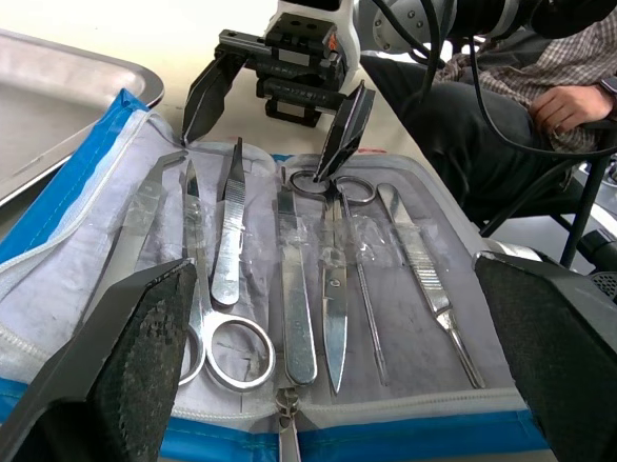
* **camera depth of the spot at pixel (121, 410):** 6 centimetres
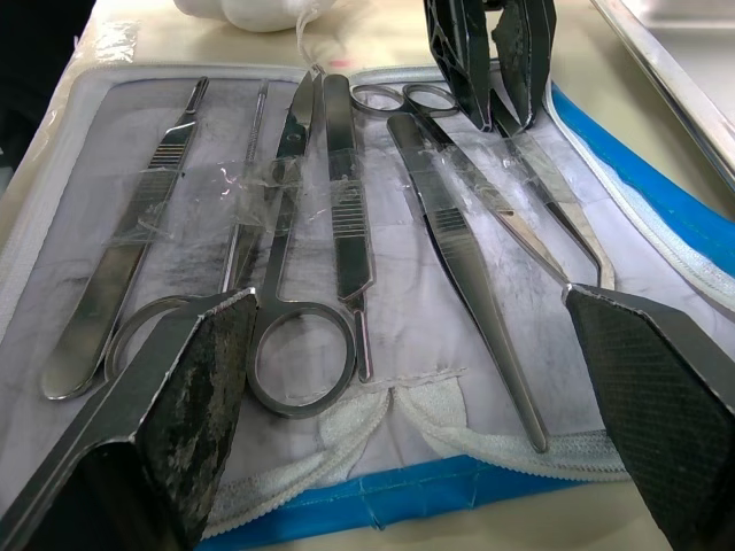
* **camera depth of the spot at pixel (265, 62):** 19 centimetres
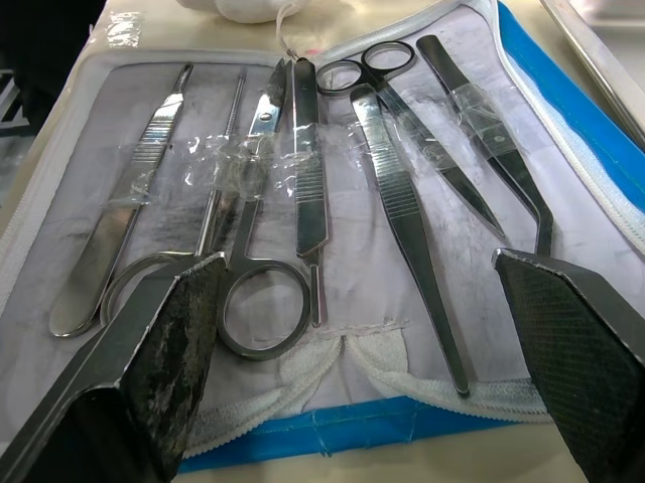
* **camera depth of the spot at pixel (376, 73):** 16 centimetres
